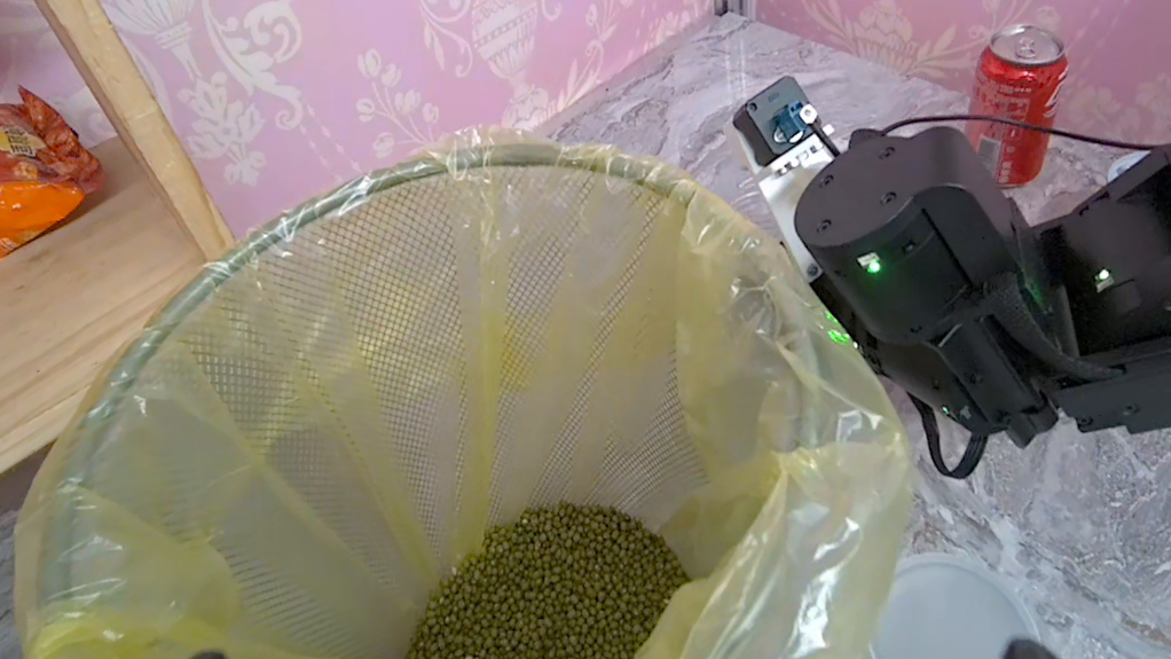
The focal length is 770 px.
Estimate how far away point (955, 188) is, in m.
0.276
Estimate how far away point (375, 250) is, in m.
0.329
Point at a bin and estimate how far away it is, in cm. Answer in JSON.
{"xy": [431, 310], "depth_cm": 35.4}
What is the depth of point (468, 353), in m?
0.372
